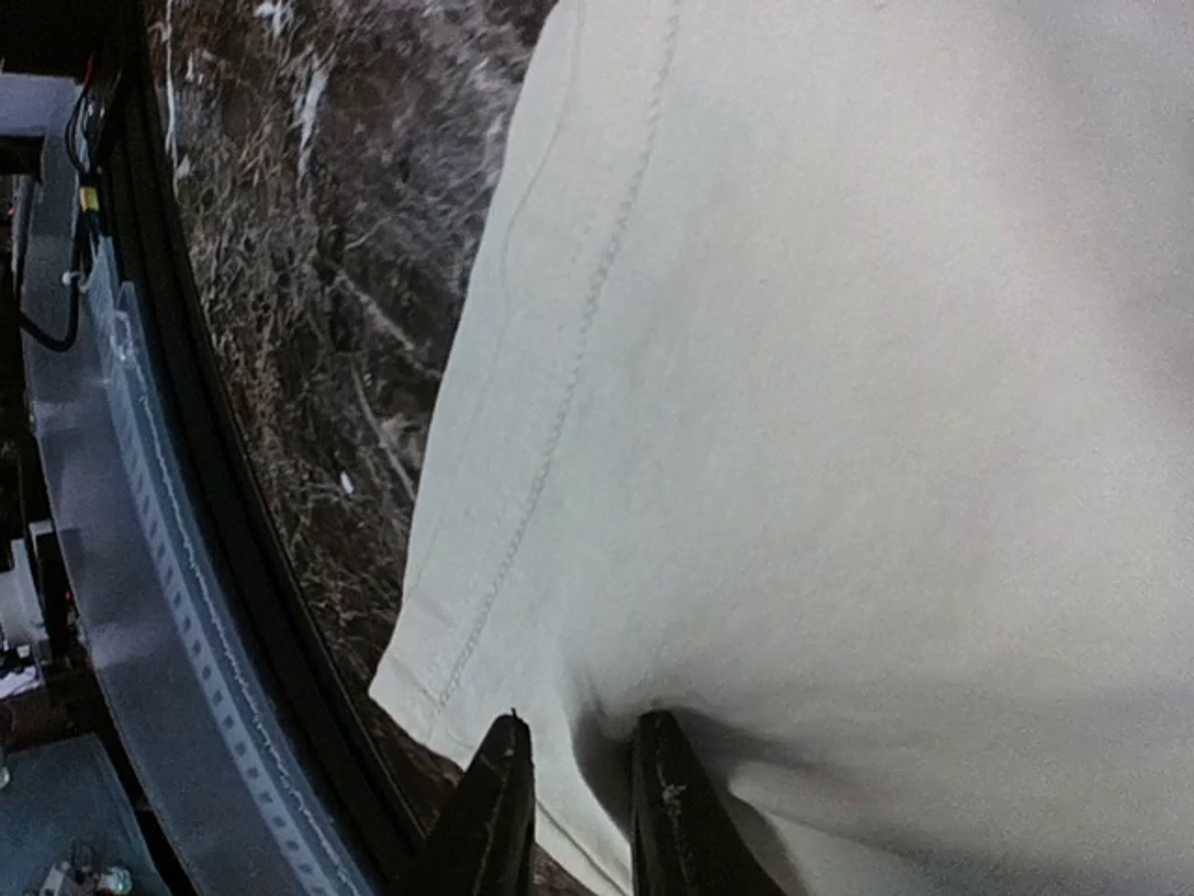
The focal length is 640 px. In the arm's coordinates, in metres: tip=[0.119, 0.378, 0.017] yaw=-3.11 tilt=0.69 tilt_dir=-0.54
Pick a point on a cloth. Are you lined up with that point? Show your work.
Cloth: pixel (810, 452)
Where the gripper would land, going straight down: (608, 751)
Offset right in the image ≈ 0.031 m
Offset up in the image ≈ 0.052 m
Image right, in the arm's axes = (cos(yaw), sin(yaw)) = (cos(-3.11), sin(-3.11)) = (-1.000, -0.032)
Image up, in the arm's axes = (-sin(yaw), cos(yaw)) = (0.032, -1.000)
Move = offset right × image right + offset up × image up = 0.031 × (-1.000, -0.032) + 0.052 × (0.032, -1.000) = (-0.029, -0.053) m
Target = tip + move = (0.119, 0.378) + (-0.029, -0.053) = (0.090, 0.325) m
Distance to move = √((-0.029)² + (-0.053)²) = 0.060 m
Lined up (within 0.02 m)? 0.060 ≥ 0.02, so no
